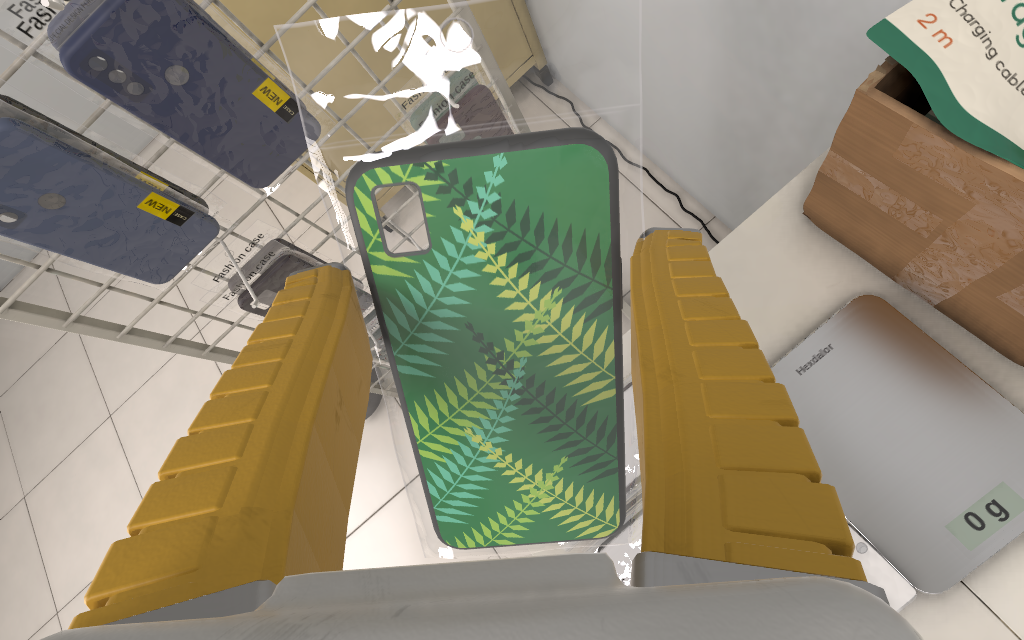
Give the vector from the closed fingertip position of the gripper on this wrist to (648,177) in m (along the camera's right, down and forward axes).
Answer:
(0.359, -0.360, 1.201)

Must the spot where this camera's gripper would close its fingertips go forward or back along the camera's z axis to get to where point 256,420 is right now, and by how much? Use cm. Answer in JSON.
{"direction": "back", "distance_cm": 7.3}

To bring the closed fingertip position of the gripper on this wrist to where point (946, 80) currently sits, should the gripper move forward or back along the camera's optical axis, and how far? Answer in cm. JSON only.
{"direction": "forward", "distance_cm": 16.7}

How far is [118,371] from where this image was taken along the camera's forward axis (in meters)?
1.800

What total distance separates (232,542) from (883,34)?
0.446m

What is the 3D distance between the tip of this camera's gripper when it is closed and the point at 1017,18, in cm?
40.7

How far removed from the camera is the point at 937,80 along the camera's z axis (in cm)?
33.6

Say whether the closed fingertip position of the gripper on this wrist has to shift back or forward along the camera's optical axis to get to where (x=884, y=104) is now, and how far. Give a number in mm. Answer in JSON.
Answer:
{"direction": "forward", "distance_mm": 191}

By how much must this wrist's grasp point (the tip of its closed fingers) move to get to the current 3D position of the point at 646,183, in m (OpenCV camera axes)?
(0.353, -0.344, 1.199)

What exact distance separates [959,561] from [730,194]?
840 mm

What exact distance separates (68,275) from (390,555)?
109.1 cm

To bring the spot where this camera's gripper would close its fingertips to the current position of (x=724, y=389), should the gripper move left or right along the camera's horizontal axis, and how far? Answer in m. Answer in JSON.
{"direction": "right", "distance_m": 0.040}

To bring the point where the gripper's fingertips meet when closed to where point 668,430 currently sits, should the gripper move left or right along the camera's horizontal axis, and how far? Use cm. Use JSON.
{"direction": "right", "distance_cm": 2.9}

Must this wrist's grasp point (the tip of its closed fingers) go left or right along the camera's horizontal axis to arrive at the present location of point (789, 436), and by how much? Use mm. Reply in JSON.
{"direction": "right", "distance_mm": 44}

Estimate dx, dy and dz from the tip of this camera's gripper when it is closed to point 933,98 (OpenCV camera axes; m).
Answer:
(0.273, -0.132, 0.168)

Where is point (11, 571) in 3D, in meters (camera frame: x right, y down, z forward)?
(-1.643, 0.826, 1.735)

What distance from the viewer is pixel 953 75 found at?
1.100 feet

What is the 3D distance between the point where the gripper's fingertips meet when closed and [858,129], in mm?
373

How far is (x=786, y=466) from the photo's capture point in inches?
2.77

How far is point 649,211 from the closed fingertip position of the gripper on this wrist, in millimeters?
1259
